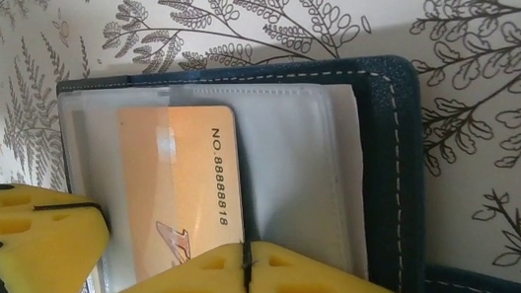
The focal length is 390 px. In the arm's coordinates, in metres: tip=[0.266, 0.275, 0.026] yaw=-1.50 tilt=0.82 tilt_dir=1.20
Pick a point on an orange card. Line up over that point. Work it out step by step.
Orange card: at (178, 165)
Going straight down, the gripper lands at: (282, 242)
Gap right in the image ≈ -0.025 m
Gap up in the image ≈ 0.020 m
Image right, in the arm's axes = (cos(yaw), sin(yaw)) = (cos(-1.50), sin(-1.50)) = (0.071, -0.997)
Image up, in the arm's axes = (-sin(yaw), cos(yaw)) = (0.997, 0.071)
Move = gap right · image right + gap up · image up = -0.025 · (0.071, -0.997) + 0.020 · (0.997, 0.071) = (0.018, 0.026) m
New position = tip + move = (0.266, 0.275) + (0.018, 0.026) = (0.284, 0.301) m
Distance to move = √(0.018² + 0.026²) = 0.032 m
Lined up to begin with (within 0.02 m)? 0.032 ≥ 0.02, so no
